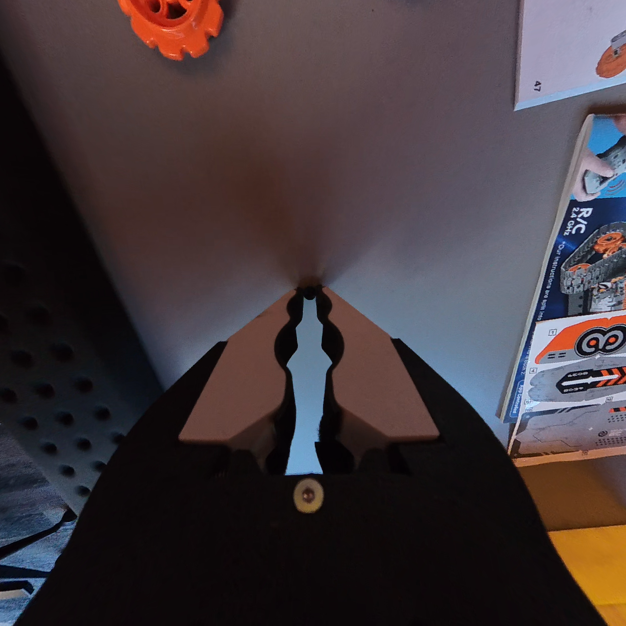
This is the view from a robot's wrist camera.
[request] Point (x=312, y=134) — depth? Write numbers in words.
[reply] Thirteen centimetres
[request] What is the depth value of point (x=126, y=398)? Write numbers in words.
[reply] Sixteen centimetres
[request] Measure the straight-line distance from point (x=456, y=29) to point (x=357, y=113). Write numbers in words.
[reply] Five centimetres
